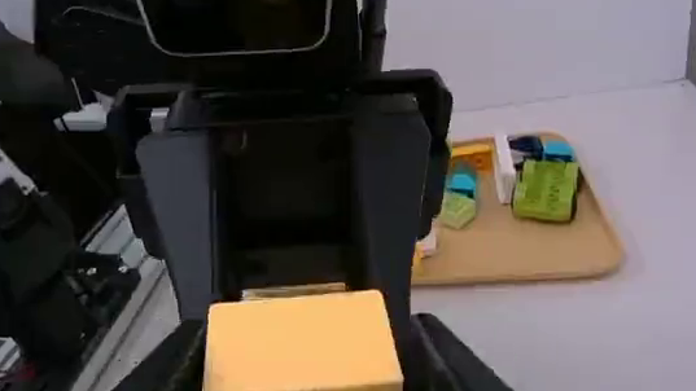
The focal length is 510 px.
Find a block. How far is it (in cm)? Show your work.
Position in the image: (301, 356)
Endpoints: (204, 377), (402, 377)
Apparent span = 402 - 204 = 198 px
Actual span ≈ 3.1 cm
Distance = focal length · actual span / apparent span = 510 · 3.1 / 198 = 8.0 cm
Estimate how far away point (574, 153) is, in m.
0.627
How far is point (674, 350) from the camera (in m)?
0.374
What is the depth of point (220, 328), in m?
0.086
